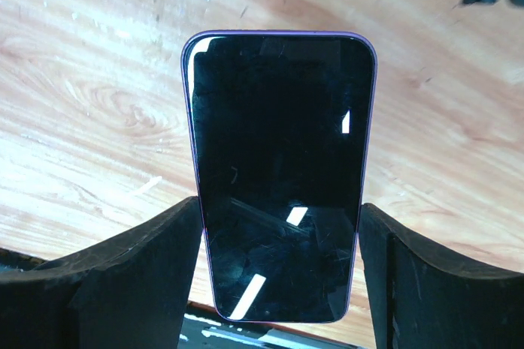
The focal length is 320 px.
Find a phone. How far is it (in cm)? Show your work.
Pixel: (279, 169)
Edge pixels: (196, 175), (364, 178)
Apparent size = sqrt((364 - 196)^2 + (178 - 175)^2) = 168 px
Real size ≈ 6.7 cm
Depth = focal length * real size / apparent size = 320 * 6.7 / 168 = 12.8 cm
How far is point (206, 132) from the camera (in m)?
0.121
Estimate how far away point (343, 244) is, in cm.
14.4
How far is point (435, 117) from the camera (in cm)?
21.5
